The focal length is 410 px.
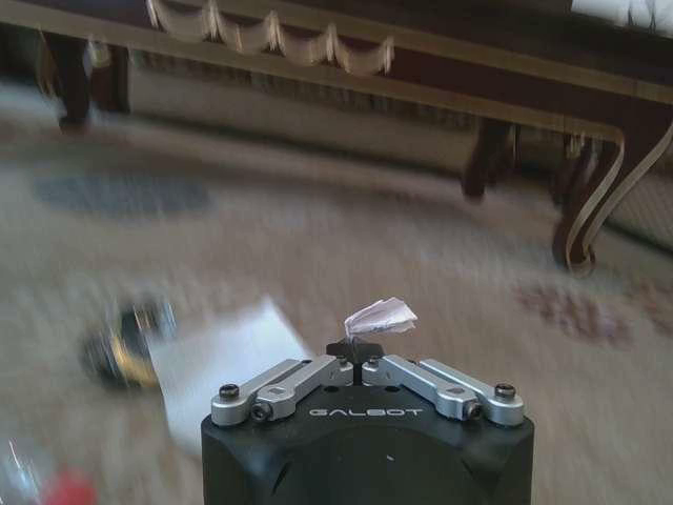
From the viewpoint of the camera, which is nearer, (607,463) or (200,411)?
(200,411)

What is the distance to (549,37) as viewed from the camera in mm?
764

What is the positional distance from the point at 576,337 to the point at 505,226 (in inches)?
27.01

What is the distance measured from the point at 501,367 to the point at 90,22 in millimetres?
894

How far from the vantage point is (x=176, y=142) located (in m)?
1.58

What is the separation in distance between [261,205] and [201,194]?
0.15 m

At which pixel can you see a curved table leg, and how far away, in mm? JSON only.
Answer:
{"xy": [589, 210], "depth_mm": 916}

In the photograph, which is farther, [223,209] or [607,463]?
[223,209]

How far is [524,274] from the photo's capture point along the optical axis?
0.89 metres

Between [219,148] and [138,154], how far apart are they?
40.0 cm

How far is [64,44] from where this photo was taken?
4.497 feet

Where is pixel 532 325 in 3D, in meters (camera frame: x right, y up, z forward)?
(0.322, -0.113, 0.658)

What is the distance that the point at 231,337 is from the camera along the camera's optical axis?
40.3cm

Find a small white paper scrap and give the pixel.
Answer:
(381, 314)

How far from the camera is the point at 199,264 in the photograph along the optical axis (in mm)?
644

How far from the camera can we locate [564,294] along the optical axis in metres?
0.82

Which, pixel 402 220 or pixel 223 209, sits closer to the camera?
pixel 223 209

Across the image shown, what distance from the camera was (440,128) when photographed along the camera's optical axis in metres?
1.91

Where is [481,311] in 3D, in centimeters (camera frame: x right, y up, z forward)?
(24.5, -9.3, 67.4)
